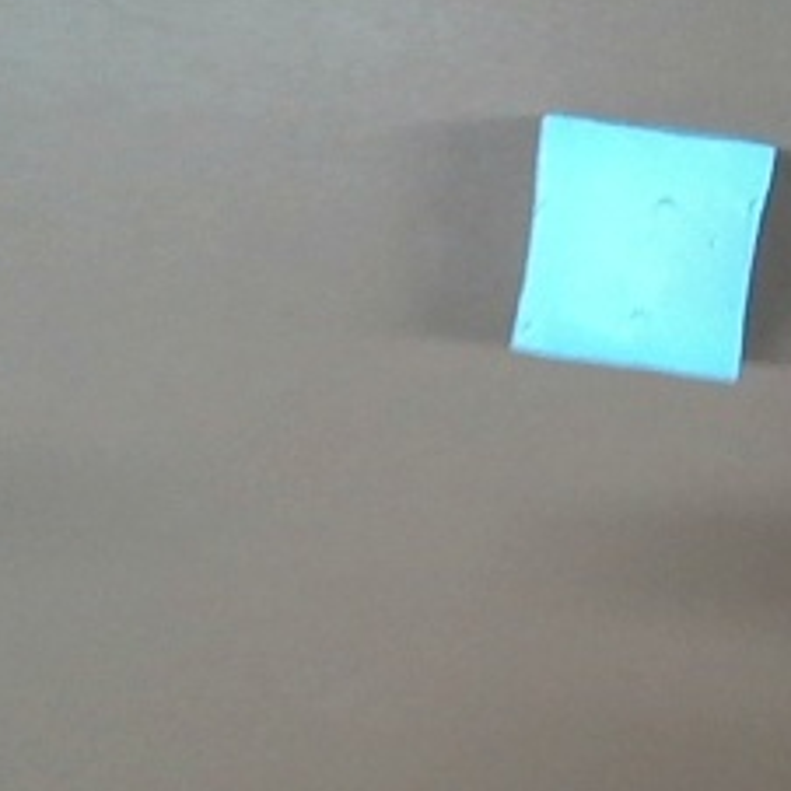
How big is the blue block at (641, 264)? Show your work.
Actual span ~ 6.1 cm
Edge pixels: (627, 365), (660, 129)
Apparent span = sqrt((660 - 627)**2 + (365 - 129)**2) = 238 px
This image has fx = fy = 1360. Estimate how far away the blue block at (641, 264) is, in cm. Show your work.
Distance from the camera = focal length * actual span / apparent span = 1360 * 6.1 / 238 = 34.9 cm
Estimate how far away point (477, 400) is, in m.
0.420
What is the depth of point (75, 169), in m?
0.408
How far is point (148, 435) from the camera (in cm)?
42.7
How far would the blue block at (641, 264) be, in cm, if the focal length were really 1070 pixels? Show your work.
Distance from the camera = focal length * actual span / apparent span = 1070 * 6.1 / 238 = 27.4 cm
